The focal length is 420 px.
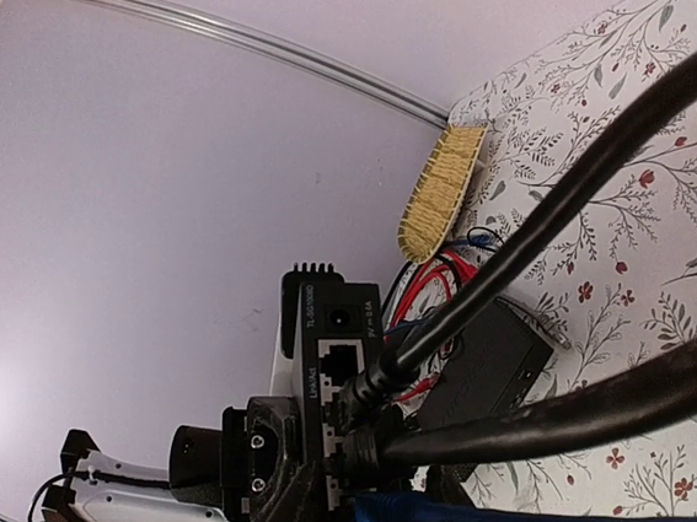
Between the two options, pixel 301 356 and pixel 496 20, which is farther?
pixel 496 20

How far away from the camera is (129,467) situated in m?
0.310

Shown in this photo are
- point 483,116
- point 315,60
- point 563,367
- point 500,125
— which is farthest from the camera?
point 315,60

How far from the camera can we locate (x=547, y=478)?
26.6 centimetres

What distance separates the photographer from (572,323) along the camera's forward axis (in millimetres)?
305

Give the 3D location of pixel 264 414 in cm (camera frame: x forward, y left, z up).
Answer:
(17.4, 3.7, -6.7)

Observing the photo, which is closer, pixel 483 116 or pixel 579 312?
pixel 579 312

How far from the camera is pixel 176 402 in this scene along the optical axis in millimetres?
648

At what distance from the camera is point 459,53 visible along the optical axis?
0.559 m

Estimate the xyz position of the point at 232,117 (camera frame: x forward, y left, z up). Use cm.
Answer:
(67.0, 19.8, 24.5)

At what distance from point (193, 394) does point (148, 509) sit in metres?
0.386

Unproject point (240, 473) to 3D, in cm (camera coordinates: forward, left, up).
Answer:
(19.4, 5.7, -11.0)

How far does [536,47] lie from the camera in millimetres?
473

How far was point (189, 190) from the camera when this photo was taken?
2.145 ft

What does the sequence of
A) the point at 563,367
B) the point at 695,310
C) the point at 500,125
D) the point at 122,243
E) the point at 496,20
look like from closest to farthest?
1. the point at 695,310
2. the point at 563,367
3. the point at 496,20
4. the point at 500,125
5. the point at 122,243

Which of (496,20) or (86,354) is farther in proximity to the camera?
(86,354)

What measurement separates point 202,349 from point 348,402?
62.5 cm

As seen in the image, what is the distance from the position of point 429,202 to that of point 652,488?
50.6cm

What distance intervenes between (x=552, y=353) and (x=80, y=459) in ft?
1.425

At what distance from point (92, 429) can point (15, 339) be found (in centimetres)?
21.1

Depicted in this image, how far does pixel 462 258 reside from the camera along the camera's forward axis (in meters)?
0.510

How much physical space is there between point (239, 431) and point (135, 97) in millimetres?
638

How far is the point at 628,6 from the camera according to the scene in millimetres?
313
